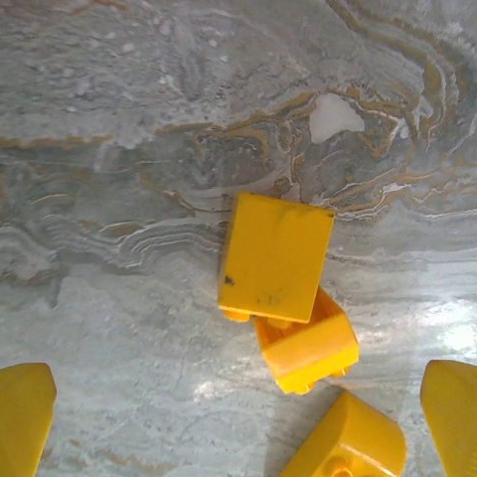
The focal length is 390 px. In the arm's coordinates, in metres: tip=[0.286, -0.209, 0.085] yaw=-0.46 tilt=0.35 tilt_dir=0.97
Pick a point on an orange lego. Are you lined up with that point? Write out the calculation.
Orange lego: pixel (301, 353)
Spot straight below the gripper: (229, 327)
Offset right in the image ≈ 0.025 m
Offset up in the image ≈ -0.008 m
Image right, in the arm's axes = (cos(yaw), sin(yaw)) = (cos(-0.46), sin(-0.46)) = (0.896, -0.444)
Image up, in the arm's axes = (-sin(yaw), cos(yaw)) = (0.444, 0.896)
Move = offset right × image right + offset up × image up = 0.025 × (0.896, -0.444) + (-0.008) × (0.444, 0.896) = (0.019, -0.018) m
Target = tip + move = (0.286, -0.209) + (0.019, -0.018) = (0.305, -0.227) m
Distance to move = √(0.019² + (-0.018)²) = 0.026 m
Lined up (within 0.02 m)? 0.026 ≥ 0.02, so no
